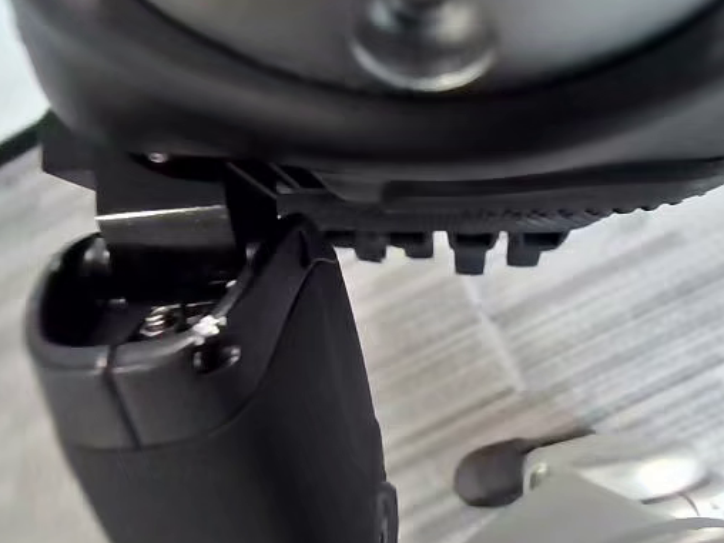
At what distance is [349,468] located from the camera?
2.90 inches

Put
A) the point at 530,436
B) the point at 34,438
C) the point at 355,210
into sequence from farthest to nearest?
the point at 34,438 > the point at 530,436 > the point at 355,210

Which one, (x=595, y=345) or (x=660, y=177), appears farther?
(x=595, y=345)

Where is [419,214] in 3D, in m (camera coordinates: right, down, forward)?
(0.011, -0.011, 0.079)

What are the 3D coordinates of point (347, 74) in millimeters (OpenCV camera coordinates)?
(-2, -23, 51)

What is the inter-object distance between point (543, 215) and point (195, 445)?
2.67 inches

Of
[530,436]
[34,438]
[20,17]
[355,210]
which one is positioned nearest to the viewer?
[20,17]

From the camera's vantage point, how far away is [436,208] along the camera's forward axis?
77 mm

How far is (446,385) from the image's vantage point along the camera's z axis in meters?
0.572

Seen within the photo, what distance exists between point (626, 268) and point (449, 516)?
0.393 m

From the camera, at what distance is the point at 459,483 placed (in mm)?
525

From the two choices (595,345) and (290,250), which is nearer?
(290,250)

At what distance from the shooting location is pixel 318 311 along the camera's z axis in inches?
2.76

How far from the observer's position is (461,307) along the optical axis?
593 millimetres

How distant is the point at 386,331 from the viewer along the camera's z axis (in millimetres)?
616

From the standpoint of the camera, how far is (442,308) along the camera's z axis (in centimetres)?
60.0

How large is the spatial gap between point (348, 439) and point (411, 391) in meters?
0.531

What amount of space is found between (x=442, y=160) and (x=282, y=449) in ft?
0.147

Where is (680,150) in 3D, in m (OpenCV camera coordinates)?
(0.045, -0.017, 0.058)

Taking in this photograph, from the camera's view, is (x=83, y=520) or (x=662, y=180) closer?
(x=662, y=180)

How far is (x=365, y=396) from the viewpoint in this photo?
0.278 ft

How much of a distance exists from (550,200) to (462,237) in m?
0.029

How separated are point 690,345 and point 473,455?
304 millimetres
